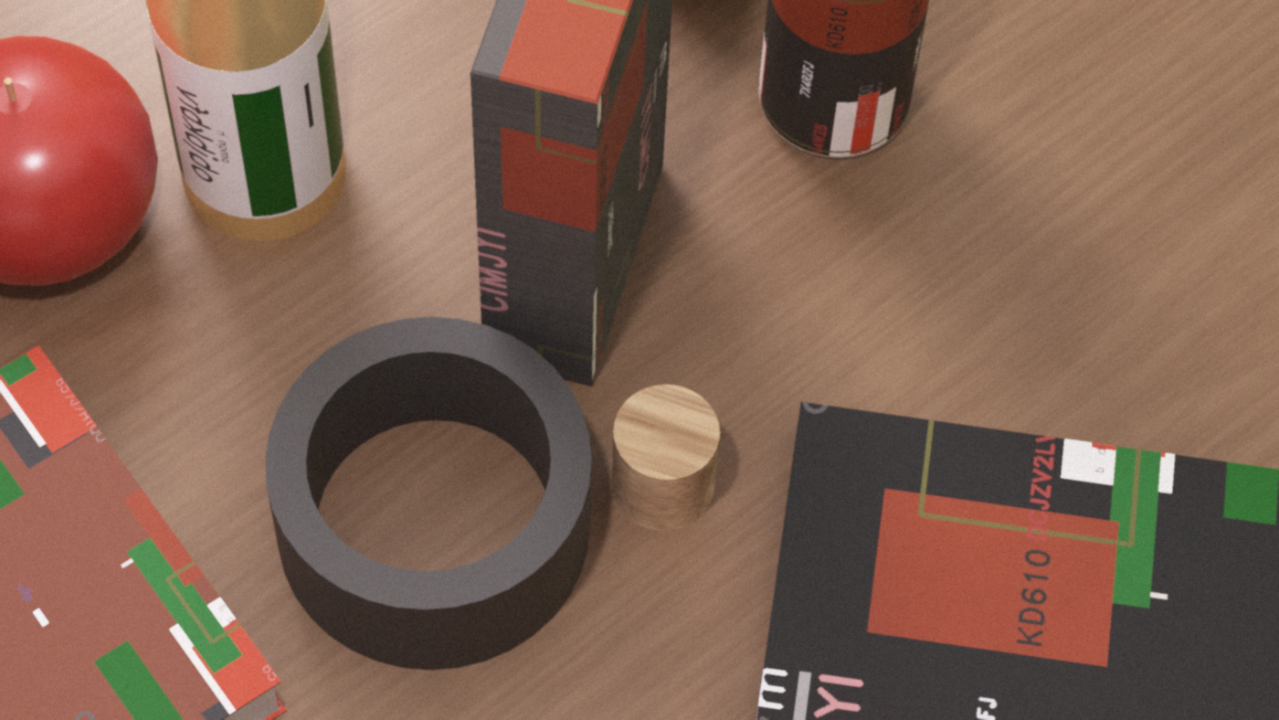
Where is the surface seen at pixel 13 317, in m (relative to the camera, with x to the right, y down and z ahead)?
(-0.209, -0.014, 1.051)

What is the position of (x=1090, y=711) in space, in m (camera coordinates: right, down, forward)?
(0.140, 0.109, 0.977)

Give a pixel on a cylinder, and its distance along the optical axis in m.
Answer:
[664, 457], 0.989 m

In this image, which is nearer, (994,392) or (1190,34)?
(994,392)

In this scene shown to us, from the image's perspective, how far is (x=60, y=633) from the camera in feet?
3.185

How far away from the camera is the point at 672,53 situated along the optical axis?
1.106 meters

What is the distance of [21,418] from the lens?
1.005m

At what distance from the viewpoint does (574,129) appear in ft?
2.969

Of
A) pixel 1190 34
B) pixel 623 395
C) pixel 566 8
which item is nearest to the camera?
pixel 566 8

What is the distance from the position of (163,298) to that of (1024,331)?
0.289 metres

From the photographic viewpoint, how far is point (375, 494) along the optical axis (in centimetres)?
102.3

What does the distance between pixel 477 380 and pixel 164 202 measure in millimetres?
143

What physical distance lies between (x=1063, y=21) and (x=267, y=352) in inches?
12.08

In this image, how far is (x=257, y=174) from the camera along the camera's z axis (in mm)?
1028

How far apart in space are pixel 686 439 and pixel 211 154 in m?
0.182

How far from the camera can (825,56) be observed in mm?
1030

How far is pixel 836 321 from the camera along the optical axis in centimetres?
105.7

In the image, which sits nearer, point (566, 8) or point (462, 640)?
point (566, 8)
